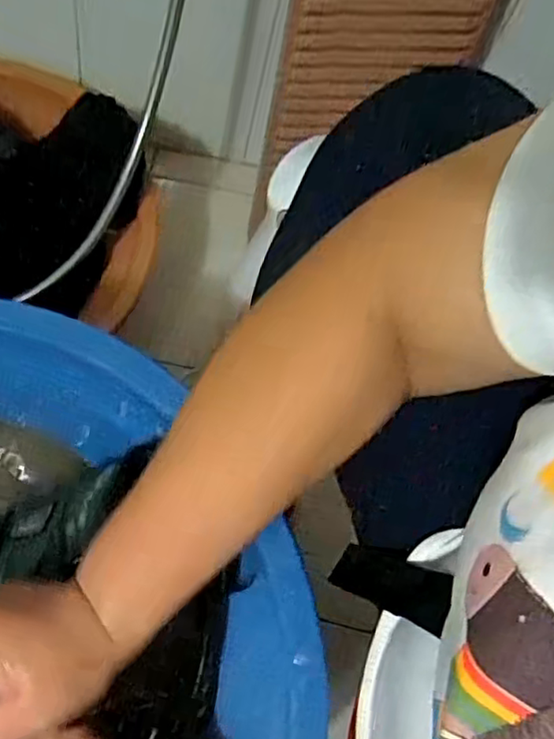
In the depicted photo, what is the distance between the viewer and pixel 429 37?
81.6 cm

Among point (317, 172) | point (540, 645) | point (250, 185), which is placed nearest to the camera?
point (540, 645)

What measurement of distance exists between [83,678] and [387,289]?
0.212m

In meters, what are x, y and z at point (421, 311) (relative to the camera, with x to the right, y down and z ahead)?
(0.052, -0.016, 0.281)

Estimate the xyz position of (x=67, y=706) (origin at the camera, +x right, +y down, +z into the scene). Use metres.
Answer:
(-0.093, 0.151, 0.233)

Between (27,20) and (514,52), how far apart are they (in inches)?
24.24

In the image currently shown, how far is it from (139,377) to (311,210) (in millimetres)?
163

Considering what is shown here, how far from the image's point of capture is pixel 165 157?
0.996 meters

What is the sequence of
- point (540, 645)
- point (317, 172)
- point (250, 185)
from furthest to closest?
point (250, 185), point (317, 172), point (540, 645)

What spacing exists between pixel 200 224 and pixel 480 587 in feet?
2.884

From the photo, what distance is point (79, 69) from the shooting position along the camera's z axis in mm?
999

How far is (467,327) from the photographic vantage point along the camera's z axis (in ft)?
0.927

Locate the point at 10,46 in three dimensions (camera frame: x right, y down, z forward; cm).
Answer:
(-40.5, -44.6, 97.6)

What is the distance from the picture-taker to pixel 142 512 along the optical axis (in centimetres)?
29.0

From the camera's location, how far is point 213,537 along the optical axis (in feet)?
0.949

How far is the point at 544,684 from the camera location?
19.5 centimetres

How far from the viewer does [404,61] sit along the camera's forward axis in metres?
0.830

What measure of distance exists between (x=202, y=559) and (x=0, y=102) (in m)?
0.782

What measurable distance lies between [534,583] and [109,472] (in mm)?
238

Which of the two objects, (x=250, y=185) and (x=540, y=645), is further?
(x=250, y=185)

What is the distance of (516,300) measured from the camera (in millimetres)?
239

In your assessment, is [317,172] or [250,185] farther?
[250,185]
